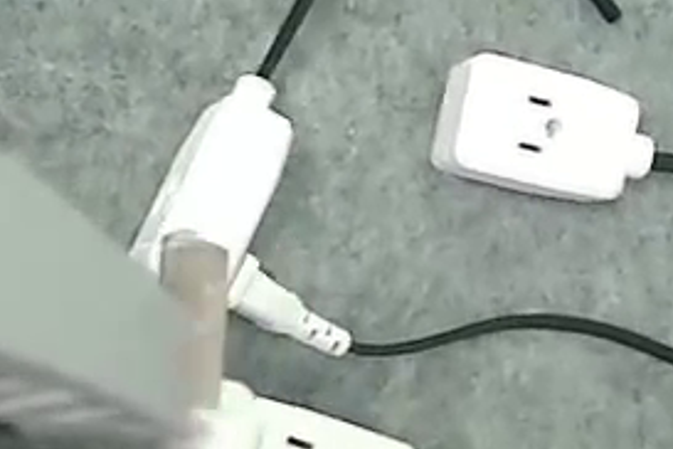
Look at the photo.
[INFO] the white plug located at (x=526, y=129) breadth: 1.2 inches
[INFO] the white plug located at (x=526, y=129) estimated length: 2.3 inches
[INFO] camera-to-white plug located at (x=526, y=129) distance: 11.3 inches
